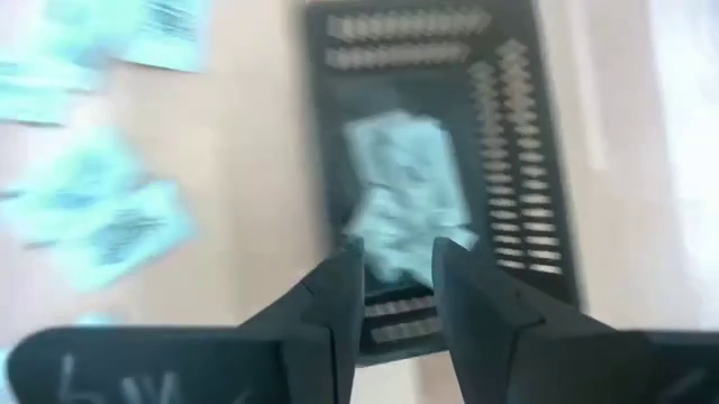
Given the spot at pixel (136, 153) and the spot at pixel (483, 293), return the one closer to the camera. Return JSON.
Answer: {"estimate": "spot at pixel (483, 293)"}
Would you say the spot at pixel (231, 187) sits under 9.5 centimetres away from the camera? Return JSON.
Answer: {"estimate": false}
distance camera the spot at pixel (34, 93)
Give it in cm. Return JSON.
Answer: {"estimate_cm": 18}
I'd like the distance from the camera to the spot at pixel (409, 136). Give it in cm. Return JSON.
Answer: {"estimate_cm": 19}
